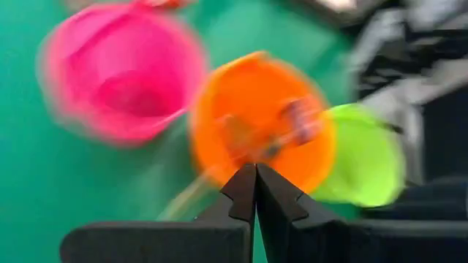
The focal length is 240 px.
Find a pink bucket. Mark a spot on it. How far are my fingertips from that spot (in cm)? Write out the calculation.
Where the fingertips would meet: pixel (257, 175), depth ≈ 11.0 cm
Pink bucket: pixel (124, 63), depth ≈ 33.3 cm
Ahead = object depth - fingertip depth = 33.3 - 11.0 = 22.3 cm
Right of the fingertips ≈ -16.7 cm
Down from the fingertips ≈ -11.9 cm
Total distance = sqrt(ahead^2 + right^2 + down^2) = sqrt(22.3^2 + (-16.7)^2 + (-11.9)^2) = 30.3 cm
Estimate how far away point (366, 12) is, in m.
0.57
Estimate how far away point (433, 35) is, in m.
0.60
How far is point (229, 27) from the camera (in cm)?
47.5
